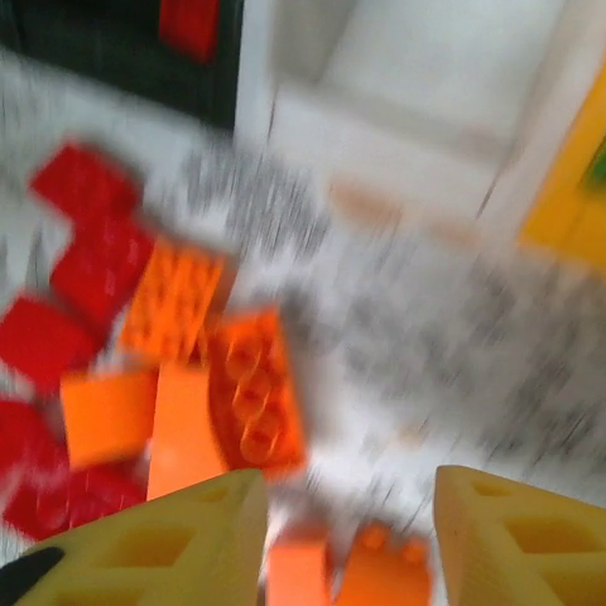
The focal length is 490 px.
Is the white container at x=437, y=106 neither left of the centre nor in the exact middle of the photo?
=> yes
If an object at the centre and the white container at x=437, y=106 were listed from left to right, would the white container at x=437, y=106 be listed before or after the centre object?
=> after
